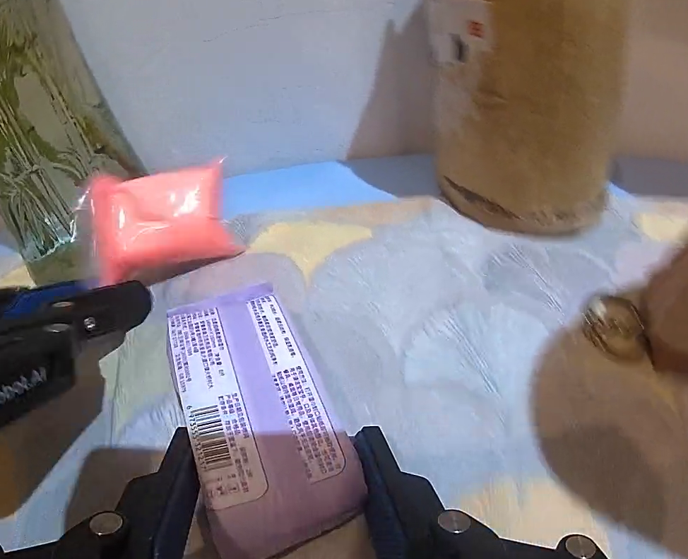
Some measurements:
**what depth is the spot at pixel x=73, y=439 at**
0.129 m

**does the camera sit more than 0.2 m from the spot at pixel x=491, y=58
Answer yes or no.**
No

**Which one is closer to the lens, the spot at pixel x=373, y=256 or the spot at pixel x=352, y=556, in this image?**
The spot at pixel x=352, y=556

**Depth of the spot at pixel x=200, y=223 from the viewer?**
0.175 m

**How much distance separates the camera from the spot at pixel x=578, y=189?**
0.170 m

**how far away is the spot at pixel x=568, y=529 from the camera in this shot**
0.092 m

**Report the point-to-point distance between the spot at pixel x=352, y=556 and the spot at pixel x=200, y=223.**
0.139 m

